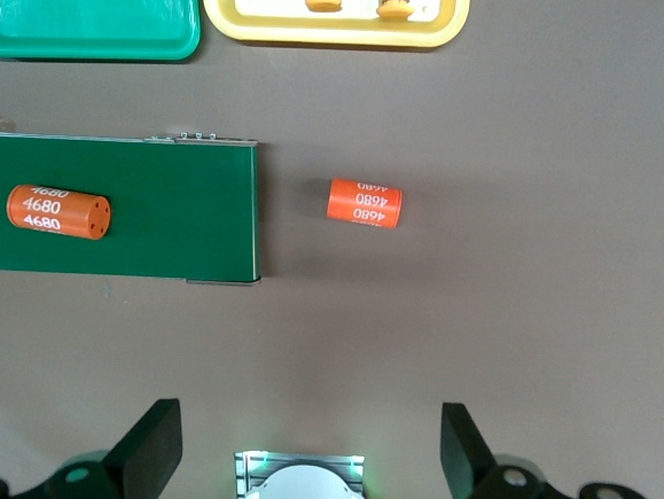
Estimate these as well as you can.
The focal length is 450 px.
camera depth of pixel (180, 344): 615 millimetres
pixel (255, 211) compared to pixel (547, 273), nearer: pixel (255, 211)
pixel (362, 377) depth (from camera): 622 millimetres
distance camera to pixel (4, 60): 497 millimetres
spatial distance pixel (255, 211) to pixel (148, 344): 279 millimetres
pixel (148, 344) distance from lens: 617 millimetres
